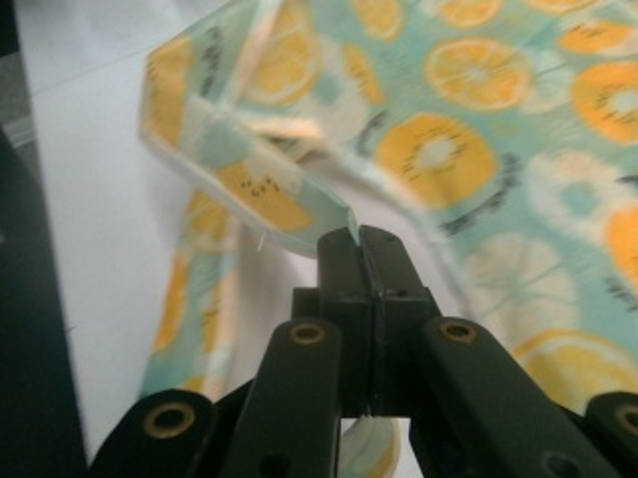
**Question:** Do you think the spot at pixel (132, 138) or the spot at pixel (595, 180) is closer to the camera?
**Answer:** The spot at pixel (595, 180).

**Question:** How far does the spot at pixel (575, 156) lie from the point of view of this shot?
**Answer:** 7.1 inches.

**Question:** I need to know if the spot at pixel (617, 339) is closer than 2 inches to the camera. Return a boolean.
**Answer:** False

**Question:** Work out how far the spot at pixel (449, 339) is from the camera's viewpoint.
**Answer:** 2.8 inches.

